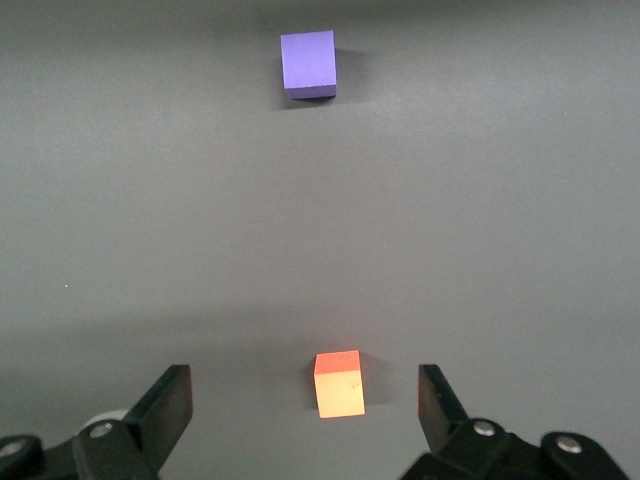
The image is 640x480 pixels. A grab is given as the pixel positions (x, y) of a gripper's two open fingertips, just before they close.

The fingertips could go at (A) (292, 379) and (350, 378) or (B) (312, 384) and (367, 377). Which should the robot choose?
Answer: B

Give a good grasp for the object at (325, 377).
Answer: [[310, 384], [368, 379]]

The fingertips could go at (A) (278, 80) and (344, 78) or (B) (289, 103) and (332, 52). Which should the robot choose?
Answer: A

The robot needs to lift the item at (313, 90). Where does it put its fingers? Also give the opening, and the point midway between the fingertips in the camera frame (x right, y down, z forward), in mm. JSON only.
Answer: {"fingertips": [[277, 71], [343, 65]], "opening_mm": 82, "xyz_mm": [-15, -213, 474]}

